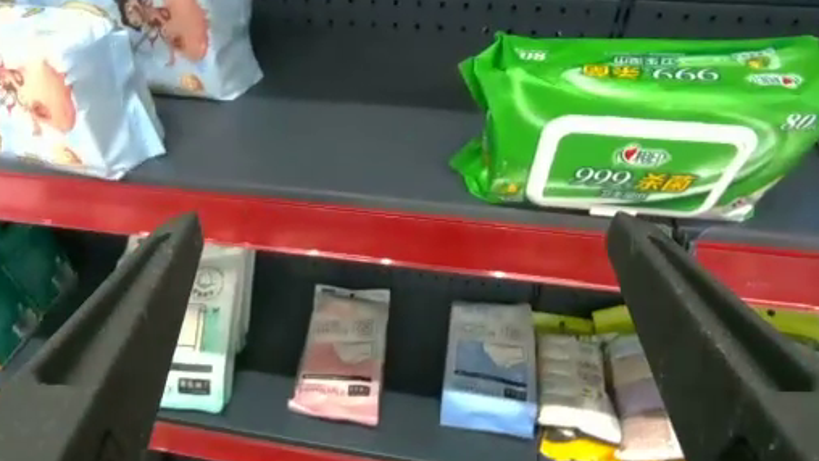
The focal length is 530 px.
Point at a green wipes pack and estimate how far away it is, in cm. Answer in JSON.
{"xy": [640, 126], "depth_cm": 28.2}
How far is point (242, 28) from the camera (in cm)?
45.9
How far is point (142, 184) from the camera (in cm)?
39.4
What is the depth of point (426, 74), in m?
0.51
